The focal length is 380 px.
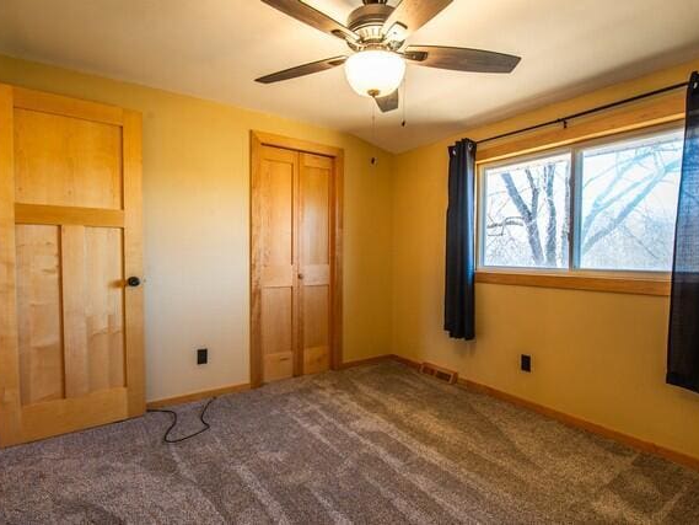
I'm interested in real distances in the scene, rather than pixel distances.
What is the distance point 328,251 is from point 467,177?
146 centimetres

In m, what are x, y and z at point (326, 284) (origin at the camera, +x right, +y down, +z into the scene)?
(-0.23, 0.22, 3.70)

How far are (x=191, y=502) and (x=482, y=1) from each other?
2.70 meters

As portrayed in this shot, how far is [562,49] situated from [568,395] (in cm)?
220

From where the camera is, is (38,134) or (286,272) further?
(286,272)

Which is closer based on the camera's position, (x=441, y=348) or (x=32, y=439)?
(x=32, y=439)

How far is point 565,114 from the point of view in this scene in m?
2.59

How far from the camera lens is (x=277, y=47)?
2185 millimetres

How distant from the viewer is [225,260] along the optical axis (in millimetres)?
3105

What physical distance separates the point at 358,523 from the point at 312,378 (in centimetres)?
189

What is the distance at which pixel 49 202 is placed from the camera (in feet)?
7.76

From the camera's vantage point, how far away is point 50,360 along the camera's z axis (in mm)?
2395

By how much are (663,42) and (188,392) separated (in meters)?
3.75

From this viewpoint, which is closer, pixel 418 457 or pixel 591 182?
pixel 418 457

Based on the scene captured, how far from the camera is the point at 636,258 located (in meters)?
2.31

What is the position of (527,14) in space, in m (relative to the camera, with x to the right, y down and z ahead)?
(0.87, -1.20, 1.81)

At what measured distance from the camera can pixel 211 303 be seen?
305 cm

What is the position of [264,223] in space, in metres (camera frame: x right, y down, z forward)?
(-0.74, -0.35, 3.32)

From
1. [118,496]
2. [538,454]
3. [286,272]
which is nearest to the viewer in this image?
[118,496]

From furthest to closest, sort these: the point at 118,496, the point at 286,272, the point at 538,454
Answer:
1. the point at 286,272
2. the point at 538,454
3. the point at 118,496

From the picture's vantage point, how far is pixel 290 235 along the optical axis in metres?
3.47

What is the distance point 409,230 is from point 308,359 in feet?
5.39

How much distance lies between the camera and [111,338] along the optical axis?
8.40 ft
